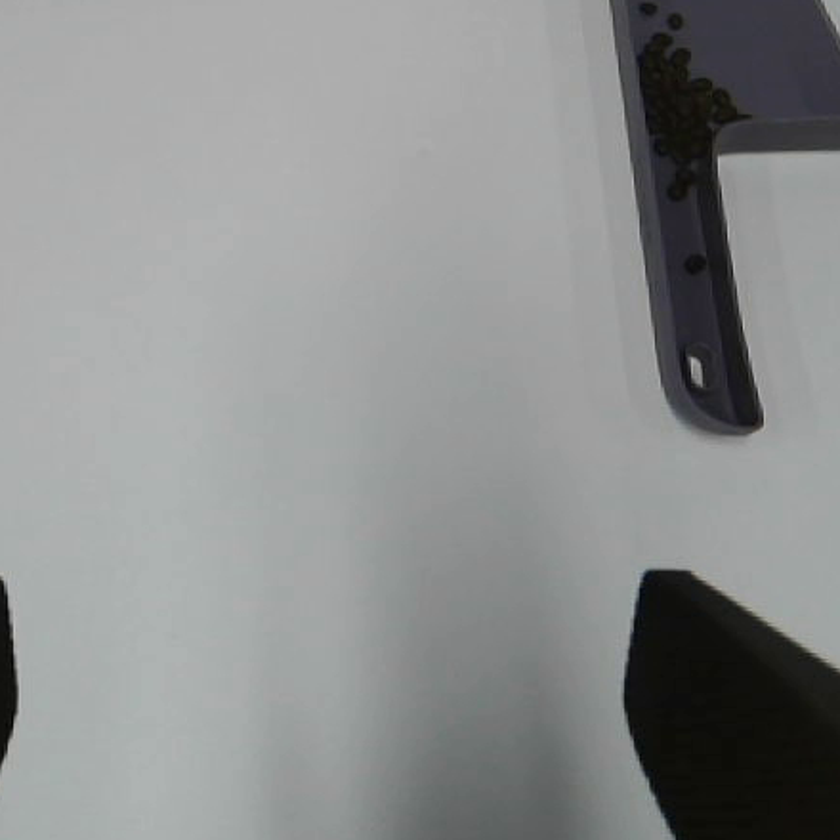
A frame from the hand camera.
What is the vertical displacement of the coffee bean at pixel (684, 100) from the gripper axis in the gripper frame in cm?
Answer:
4.3 up
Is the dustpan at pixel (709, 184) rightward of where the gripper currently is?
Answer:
yes
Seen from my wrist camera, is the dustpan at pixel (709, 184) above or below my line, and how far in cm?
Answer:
1.0 up
